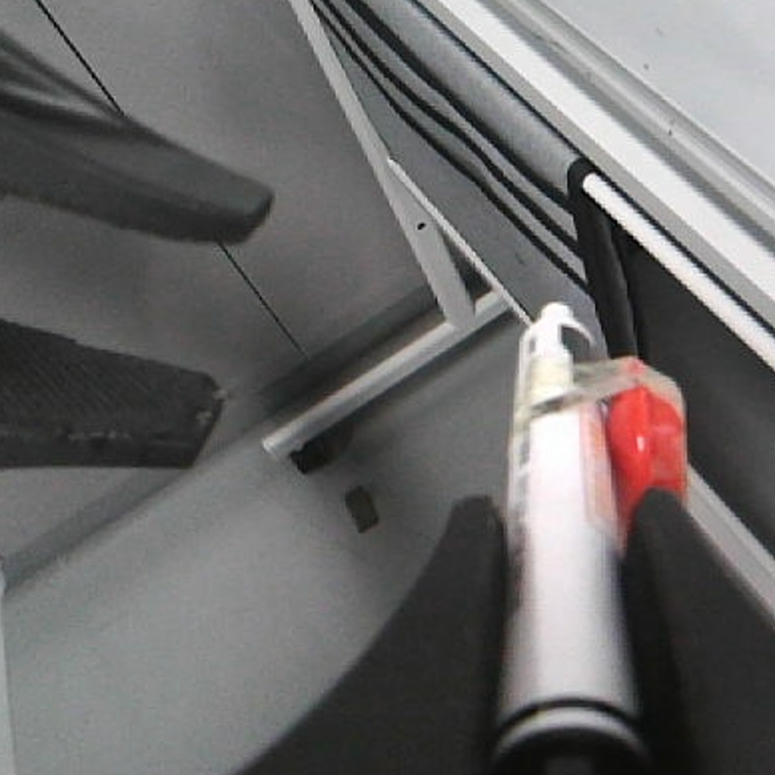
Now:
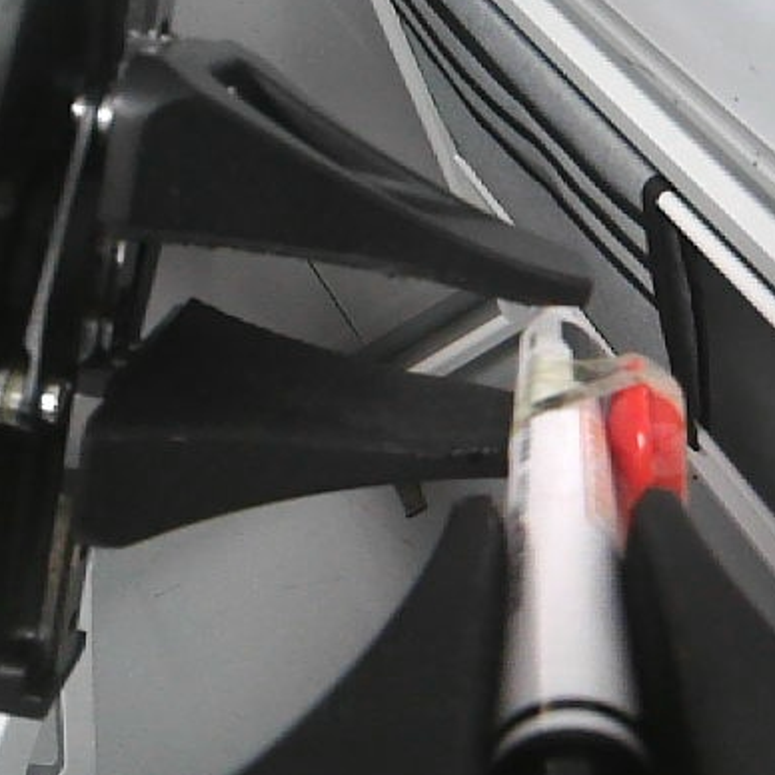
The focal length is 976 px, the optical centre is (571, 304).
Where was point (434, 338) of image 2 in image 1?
[373, 353]
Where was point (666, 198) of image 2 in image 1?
[591, 182]
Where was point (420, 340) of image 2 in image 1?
[360, 355]
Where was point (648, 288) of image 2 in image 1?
[581, 277]
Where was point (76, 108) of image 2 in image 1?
out of view
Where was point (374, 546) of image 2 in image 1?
[327, 564]
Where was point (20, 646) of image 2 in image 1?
moved
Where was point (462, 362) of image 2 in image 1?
[404, 374]
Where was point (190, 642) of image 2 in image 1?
[139, 675]
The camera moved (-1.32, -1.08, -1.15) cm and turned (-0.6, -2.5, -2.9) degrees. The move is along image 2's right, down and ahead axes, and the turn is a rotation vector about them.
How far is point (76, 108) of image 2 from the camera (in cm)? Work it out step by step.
In image 1: out of view, so can't triangulate
Estimated depth ≈ 12.9 cm
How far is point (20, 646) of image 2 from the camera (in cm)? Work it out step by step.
In image 1: it moved, so can't triangulate
Estimated depth ≈ 16.1 cm
